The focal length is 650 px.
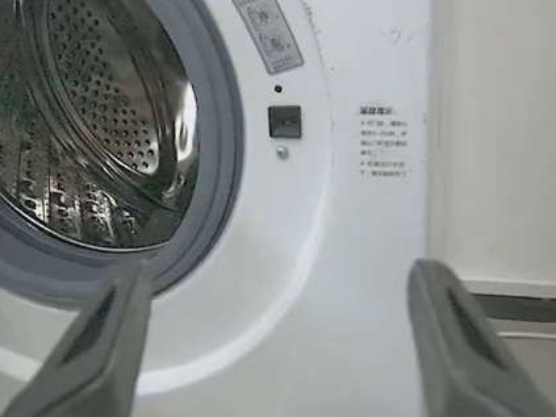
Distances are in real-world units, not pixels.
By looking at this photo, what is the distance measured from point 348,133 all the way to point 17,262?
336mm

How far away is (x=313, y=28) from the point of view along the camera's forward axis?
39.1 centimetres

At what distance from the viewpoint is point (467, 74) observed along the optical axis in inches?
35.05

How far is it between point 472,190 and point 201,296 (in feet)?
1.865

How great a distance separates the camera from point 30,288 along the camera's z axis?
1.856ft

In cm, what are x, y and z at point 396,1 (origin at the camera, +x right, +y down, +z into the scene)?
(6.7, -11.7, 37.3)

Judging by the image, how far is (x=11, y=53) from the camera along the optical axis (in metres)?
0.683

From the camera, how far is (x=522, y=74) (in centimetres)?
87.4

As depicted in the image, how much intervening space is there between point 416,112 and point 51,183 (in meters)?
0.513

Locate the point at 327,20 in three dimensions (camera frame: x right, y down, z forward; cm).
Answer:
(2.9, -11.1, 38.7)

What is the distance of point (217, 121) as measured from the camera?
0.451m

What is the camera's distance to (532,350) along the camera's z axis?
3.131 ft

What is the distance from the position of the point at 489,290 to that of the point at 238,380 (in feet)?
1.985

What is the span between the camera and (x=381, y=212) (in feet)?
1.393

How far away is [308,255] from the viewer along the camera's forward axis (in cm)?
46.0

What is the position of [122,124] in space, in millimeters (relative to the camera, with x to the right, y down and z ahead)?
(-203, -111, 848)

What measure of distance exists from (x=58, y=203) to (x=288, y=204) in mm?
403
